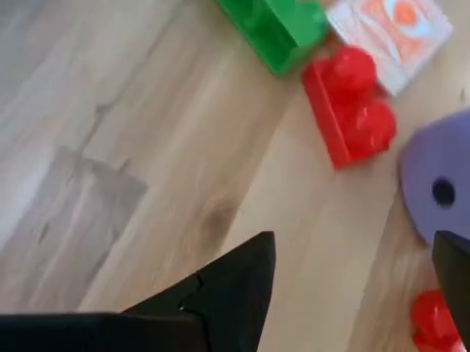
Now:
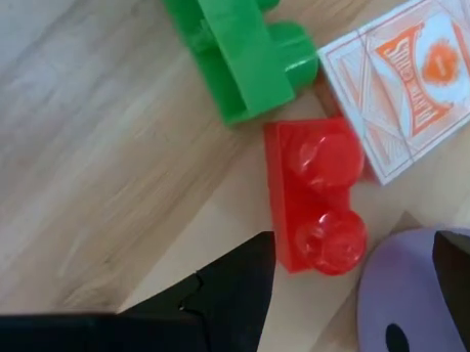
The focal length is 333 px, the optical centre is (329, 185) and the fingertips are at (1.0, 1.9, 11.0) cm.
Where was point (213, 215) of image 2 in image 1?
[283, 139]
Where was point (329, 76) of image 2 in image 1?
[336, 29]
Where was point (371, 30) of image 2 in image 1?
out of view
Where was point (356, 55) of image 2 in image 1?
[349, 14]
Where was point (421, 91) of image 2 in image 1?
[397, 32]
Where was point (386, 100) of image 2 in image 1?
[376, 40]
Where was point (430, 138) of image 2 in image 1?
[415, 64]
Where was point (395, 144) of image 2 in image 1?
[393, 69]
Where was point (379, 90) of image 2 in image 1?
[369, 34]
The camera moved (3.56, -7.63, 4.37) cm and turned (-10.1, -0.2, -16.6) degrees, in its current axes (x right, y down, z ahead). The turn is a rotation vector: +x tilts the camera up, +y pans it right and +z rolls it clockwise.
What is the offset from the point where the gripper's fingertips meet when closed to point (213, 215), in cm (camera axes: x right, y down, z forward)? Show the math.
Same point in image 1: (283, 139)
Lens distortion: small
With the camera's turn undone = (283, 139) rotated by (10.1, 0.2, 16.6) degrees = (307, 66)
Shift in y = 66 − 215 = -149 px
Pixels from centre = 66 − 185 = -119 px
Depth = (focal length × move down − pixels from centre × move ahead) / shift = (333 × (-7.63) − (-119) × 4.37) / (-149) = (-2540.79 − (-520.03)) / (-149) = -2020.76 / (-149) = 13.6 cm
Right of the camera = (x − centre x) × depth / focal length = (213 − 329) × 13.6 / 333 = -4.7 cm
Down from the camera = (y − centre y) × depth / focal length = (215 − 185) × 13.6 / 333 = 1.2 cm
Offset = (right, down, depth) − fingertips = (-4.7, 1.2, 13.6) − (1.0, 1.9, 11.0) = (-5.7, -0.7, 2.6) cm
Between the fingers? no
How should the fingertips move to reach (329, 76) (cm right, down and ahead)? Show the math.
Same point in image 1: (336, 29)
Lens distortion: small
With the camera's turn undone = (336, 29) rotated by (10.1, 0.2, 16.6) degrees = (396, -39)
Shift in y = -39 − 76 = -115 px
Pixels from centre = -39 − 185 = -224 px
Depth = (focal length × move down − pixels from centre × move ahead) / shift = (333 × (-7.63) − (-224) × 4.37) / (-115) = (-2540.79 − (-978.88)) / (-115) = -1561.91 / (-115) = 13.6 cm
Right of the camera = (x − centre x) × depth / focal length = (329 − 329) × 13.6 / 333 = 0.0 cm
Down from the camera = (y − centre y) × depth / focal length = (76 − 185) × 13.6 / 333 = -4.5 cm
Offset = (right, down, depth) − fingertips = (0.0, -4.5, 13.6) − (1.0, 1.9, 11.0) = (-1.0, -6.4, 2.6) cm
Between the fingers? no
